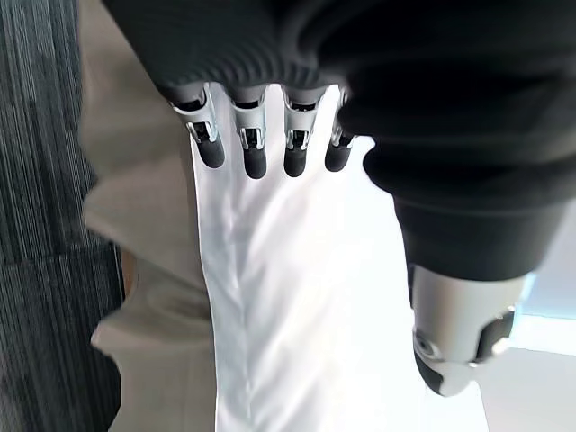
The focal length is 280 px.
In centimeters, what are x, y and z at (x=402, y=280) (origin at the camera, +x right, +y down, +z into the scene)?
(8.6, 3.8, 22.4)

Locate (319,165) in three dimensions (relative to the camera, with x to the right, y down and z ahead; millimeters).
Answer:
(20, -54, 224)

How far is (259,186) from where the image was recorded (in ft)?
0.779

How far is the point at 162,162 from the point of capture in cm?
30.4

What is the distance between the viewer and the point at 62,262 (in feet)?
1.874

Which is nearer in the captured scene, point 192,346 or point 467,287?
point 467,287

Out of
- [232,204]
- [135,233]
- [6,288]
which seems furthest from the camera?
[6,288]

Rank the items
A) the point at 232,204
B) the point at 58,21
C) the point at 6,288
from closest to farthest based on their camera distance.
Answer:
the point at 232,204
the point at 6,288
the point at 58,21

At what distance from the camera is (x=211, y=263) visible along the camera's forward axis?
0.252m

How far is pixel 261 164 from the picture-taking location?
17.0cm

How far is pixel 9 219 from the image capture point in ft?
1.706

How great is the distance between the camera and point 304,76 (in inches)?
2.62

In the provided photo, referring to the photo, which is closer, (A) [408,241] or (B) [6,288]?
(A) [408,241]

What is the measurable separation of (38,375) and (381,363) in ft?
2.166

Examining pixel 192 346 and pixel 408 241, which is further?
pixel 192 346

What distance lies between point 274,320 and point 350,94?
0.195 metres

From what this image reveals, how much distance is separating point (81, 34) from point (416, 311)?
52.5 centimetres

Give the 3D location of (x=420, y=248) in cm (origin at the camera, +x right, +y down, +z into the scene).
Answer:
(2.9, 0.4, 6.5)

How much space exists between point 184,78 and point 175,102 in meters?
0.035

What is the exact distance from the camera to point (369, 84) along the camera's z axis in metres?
0.055

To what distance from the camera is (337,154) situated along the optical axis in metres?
0.166

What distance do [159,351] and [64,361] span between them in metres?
0.453

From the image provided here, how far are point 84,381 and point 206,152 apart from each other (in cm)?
67.8
